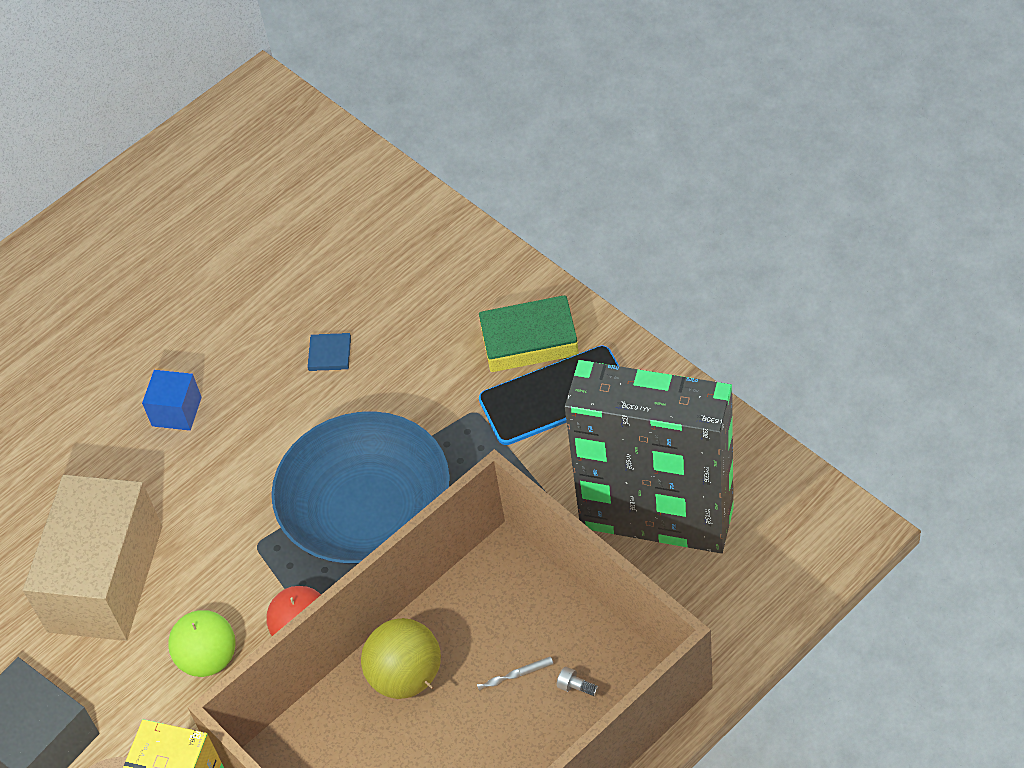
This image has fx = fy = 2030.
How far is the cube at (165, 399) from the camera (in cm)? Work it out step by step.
Actual size ≈ 6.3 cm
Edge pixels: (144, 397), (199, 403)
Apparent size = sqrt((199 - 144)^2 + (403 - 397)^2) = 55 px
Depth = focal length * actual size / apparent size = 2030 * 6.3 / 55 = 232.5 cm
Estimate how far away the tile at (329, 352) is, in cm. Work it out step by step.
Actual size ≈ 4.6 cm
Edge pixels: (309, 352), (349, 352)
Apparent size = 349 - 309 = 40 px
Depth = focal length * actual size / apparent size = 2030 * 4.6 / 40 = 233.4 cm
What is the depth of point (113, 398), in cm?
229.7
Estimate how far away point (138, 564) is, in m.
2.126
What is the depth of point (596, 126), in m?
3.504
